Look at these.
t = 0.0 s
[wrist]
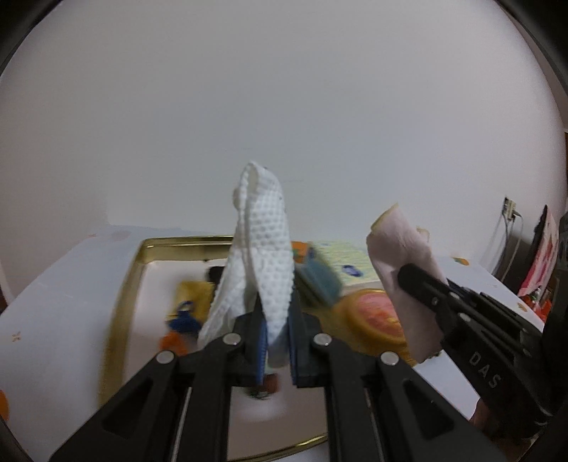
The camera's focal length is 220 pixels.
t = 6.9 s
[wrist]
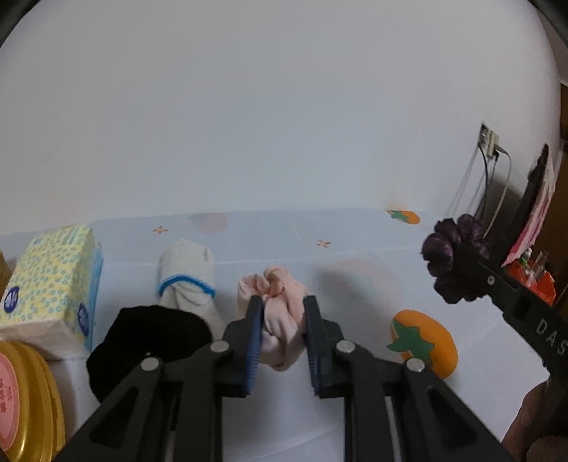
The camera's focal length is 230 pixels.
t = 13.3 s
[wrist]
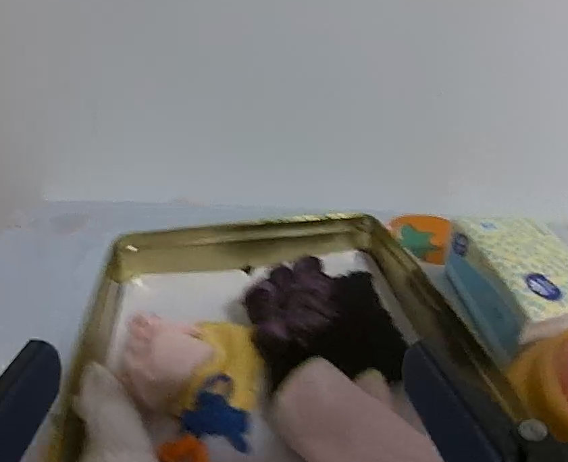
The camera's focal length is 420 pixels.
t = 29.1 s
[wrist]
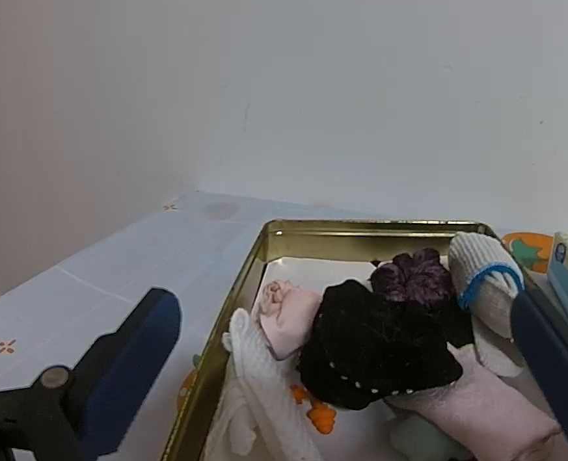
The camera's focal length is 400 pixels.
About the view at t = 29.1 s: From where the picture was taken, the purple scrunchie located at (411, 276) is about 25 cm away.
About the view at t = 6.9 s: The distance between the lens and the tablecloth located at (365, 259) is 28 cm.
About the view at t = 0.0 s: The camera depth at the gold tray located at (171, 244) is 29 cm.
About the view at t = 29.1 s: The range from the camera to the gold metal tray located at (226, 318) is 22 cm.
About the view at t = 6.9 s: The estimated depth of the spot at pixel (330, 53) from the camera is 24 cm.
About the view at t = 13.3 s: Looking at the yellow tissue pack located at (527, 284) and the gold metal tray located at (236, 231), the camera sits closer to the yellow tissue pack.
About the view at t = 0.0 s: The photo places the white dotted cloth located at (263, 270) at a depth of 10 cm.
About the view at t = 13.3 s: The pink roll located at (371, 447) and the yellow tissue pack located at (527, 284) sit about 15 cm from each other.
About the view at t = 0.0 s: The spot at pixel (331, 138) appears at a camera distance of 40 cm.
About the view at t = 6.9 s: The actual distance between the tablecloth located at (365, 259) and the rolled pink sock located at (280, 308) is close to 20 cm.
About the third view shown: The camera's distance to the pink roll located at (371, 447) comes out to 15 cm.
